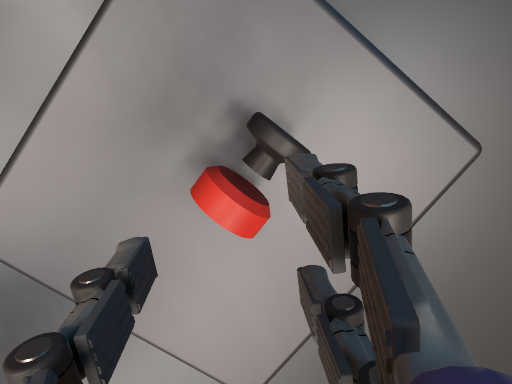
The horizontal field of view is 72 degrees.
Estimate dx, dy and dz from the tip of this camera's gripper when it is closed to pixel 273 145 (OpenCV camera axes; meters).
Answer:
(0.024, -0.058, 0.069)

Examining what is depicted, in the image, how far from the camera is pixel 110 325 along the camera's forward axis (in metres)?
0.109

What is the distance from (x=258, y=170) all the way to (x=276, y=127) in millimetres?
32

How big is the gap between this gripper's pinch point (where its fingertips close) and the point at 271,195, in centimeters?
14.7

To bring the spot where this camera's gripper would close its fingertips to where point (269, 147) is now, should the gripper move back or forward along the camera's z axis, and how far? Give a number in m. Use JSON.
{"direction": "forward", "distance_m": 0.071}

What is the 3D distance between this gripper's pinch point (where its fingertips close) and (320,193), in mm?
62

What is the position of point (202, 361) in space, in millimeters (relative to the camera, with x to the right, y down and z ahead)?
(-50, 159, 329)

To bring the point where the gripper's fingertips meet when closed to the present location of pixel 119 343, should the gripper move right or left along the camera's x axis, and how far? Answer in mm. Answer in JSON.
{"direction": "left", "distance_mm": 31}

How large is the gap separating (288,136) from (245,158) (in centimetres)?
3.6

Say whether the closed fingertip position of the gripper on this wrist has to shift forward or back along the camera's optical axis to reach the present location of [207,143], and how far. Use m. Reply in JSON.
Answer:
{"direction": "forward", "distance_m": 0.126}

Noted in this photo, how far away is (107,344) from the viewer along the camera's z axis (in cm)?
10.7

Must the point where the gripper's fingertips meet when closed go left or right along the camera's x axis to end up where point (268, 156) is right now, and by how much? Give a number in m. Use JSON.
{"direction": "right", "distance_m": 0.022}

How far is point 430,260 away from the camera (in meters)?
0.332

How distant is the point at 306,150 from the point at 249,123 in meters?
0.040

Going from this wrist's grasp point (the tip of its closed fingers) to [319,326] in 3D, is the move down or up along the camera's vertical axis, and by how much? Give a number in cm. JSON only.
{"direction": "down", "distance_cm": 1.9}

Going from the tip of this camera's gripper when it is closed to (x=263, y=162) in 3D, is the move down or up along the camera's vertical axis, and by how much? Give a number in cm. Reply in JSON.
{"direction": "up", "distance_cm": 4.9}

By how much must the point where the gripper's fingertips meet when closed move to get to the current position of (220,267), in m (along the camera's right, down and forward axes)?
(-0.017, 0.035, 0.158)

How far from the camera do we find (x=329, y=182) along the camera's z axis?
0.348 ft

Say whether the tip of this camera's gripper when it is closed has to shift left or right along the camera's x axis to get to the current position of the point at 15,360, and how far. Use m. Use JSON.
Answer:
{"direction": "left", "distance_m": 0.047}

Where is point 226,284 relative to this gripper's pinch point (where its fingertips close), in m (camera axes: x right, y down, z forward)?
(-0.012, 0.051, 0.163)
